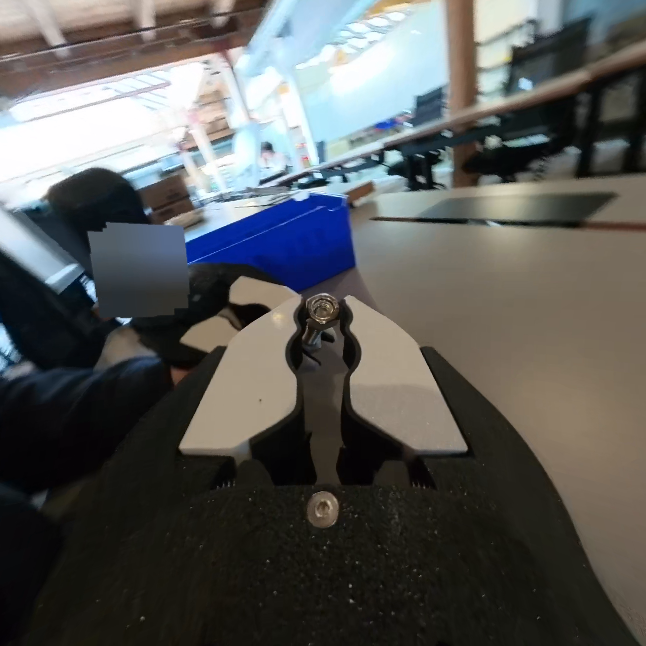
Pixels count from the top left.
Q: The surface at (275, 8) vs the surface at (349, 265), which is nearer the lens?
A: The surface at (349, 265), it seems.
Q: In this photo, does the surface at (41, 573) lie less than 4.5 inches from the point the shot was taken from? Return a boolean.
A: False
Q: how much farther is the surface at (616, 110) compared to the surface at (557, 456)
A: 62.9 inches, approximately.
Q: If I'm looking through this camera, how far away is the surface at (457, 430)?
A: It's 2.6 inches away.
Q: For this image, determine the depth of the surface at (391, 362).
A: Roughly 3.4 inches from the viewpoint.
